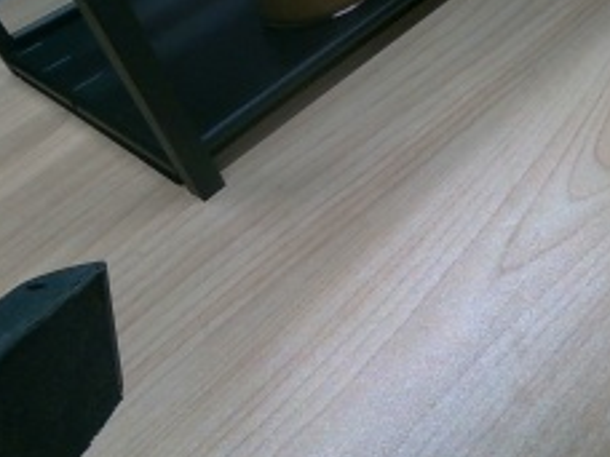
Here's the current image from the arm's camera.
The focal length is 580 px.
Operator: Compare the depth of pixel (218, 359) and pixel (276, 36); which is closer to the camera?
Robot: pixel (218, 359)
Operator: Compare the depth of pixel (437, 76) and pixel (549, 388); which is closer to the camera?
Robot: pixel (549, 388)
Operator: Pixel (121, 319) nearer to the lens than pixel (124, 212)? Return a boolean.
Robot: true
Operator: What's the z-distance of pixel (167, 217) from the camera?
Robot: 18.9 centimeters
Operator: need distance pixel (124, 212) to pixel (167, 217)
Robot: 1.8 centimeters
